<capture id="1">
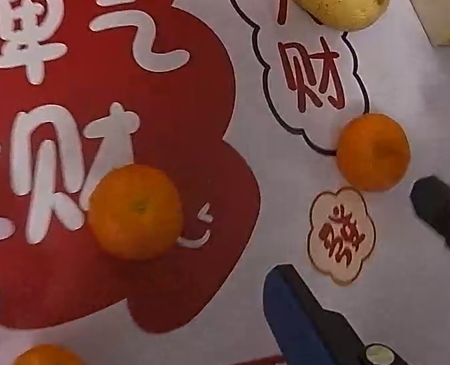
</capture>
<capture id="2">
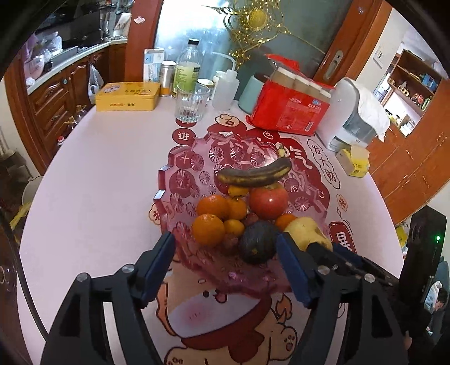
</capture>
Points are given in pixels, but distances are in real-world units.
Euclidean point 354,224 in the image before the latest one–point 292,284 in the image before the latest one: 14.7cm.
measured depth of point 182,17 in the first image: 23.8cm.
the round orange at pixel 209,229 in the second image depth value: 20.3cm.
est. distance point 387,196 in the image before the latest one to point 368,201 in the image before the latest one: 1.7cm.
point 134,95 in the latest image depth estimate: 35.7cm.
